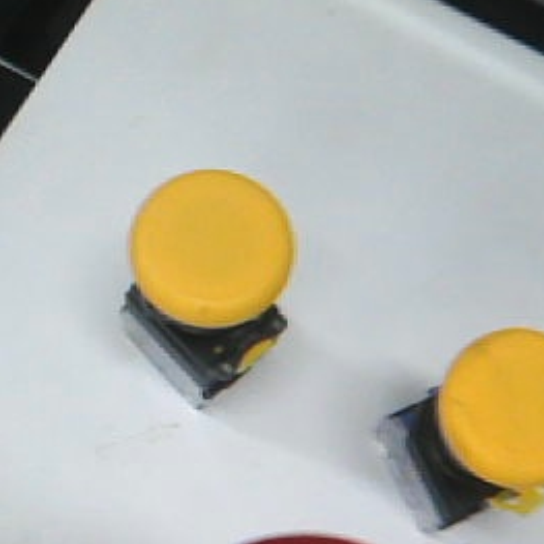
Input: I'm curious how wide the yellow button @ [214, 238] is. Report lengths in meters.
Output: 0.04 meters
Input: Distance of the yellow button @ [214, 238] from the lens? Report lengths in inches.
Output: 9 inches
